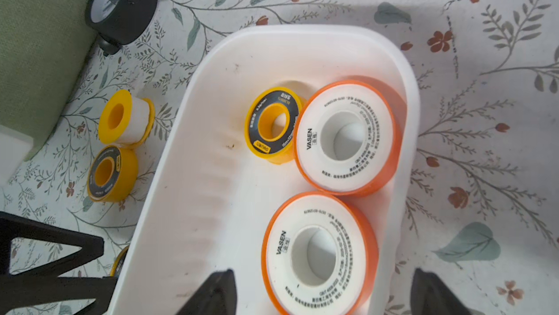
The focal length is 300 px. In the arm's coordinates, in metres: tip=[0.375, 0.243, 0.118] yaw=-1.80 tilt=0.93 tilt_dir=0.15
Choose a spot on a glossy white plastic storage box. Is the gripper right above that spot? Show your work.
Glossy white plastic storage box: pixel (196, 183)
Going straight down, the gripper lands at: (397, 271)
Gap right in the picture ≈ -0.139 m
Gap up in the picture ≈ 0.053 m
Picture right, in the arm's axes = (cos(yaw), sin(yaw)) = (cos(-1.80), sin(-1.80)) = (-0.227, -0.974)
Picture up, in the arm's axes = (-sin(yaw), cos(yaw)) = (0.974, -0.227)
Move = gap right × picture right + gap up × picture up = -0.139 × (-0.227, -0.974) + 0.053 × (0.974, -0.227) = (0.083, 0.123) m
Goal = tip + move = (0.375, 0.243) + (0.083, 0.123) = (0.458, 0.366) m
Distance to move = √(0.083² + 0.123²) = 0.148 m
Lined up (within 0.02 m)? 0.148 ≥ 0.02, so no
